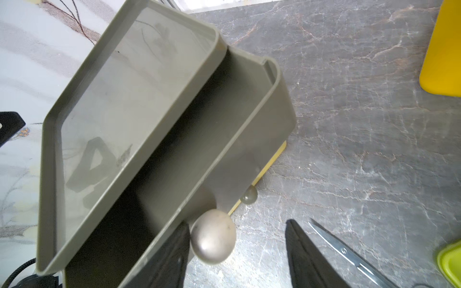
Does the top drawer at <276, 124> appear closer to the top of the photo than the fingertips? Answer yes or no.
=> Yes.
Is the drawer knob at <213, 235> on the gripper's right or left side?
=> Left.
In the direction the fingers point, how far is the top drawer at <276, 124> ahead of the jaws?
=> 1.2 inches.
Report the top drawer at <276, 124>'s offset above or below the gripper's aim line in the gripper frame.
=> Up: 2.0 inches.
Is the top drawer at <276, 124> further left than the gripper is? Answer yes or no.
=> No.
